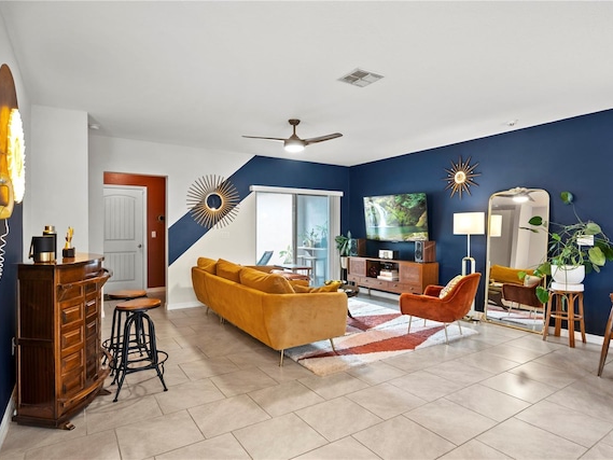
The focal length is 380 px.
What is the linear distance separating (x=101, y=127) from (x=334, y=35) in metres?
3.81

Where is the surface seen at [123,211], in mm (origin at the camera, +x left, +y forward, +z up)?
(3505, 7366, 352)

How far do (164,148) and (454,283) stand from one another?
4675 mm

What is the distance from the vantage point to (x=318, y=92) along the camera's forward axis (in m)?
3.69

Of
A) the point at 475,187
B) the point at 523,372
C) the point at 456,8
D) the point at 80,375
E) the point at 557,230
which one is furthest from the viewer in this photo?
the point at 475,187

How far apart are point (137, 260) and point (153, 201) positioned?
118 cm

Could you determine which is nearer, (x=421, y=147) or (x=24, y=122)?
(x=24, y=122)

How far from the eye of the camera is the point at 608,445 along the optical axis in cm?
224

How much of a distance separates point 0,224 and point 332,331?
2712 millimetres

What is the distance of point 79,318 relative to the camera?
8.70ft

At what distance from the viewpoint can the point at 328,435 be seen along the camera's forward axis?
2365mm

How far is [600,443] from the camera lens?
227 centimetres

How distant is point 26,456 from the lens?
2181 mm

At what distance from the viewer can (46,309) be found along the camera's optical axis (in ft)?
8.10

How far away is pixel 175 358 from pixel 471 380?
275 cm

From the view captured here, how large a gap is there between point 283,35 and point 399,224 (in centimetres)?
458

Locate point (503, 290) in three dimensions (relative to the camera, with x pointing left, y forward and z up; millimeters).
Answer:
(-2676, 5084, -817)

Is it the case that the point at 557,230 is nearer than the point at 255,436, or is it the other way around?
the point at 255,436

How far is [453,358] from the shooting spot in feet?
12.2

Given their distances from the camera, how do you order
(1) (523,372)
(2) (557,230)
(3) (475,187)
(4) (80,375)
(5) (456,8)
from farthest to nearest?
1. (3) (475,187)
2. (2) (557,230)
3. (1) (523,372)
4. (4) (80,375)
5. (5) (456,8)

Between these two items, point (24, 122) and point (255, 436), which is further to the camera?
point (24, 122)

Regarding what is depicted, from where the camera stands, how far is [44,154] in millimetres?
4232

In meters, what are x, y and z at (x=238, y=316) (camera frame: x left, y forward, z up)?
(0.72, 4.07, -0.92)
